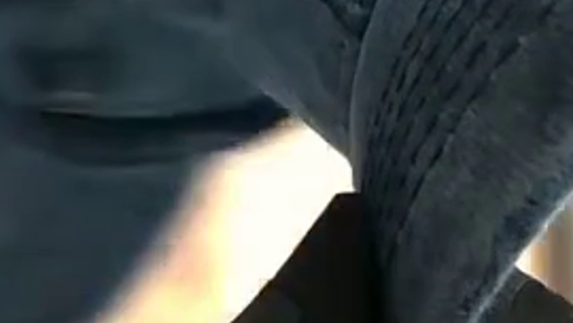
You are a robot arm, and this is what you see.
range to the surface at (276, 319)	0.068 m
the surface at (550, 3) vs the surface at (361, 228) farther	the surface at (361, 228)
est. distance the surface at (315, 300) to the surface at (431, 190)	0.019 m
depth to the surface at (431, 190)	0.079 m
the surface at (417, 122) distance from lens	0.084 m
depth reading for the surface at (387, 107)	0.091 m
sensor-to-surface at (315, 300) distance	0.072 m
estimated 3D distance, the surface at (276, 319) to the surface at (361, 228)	0.026 m
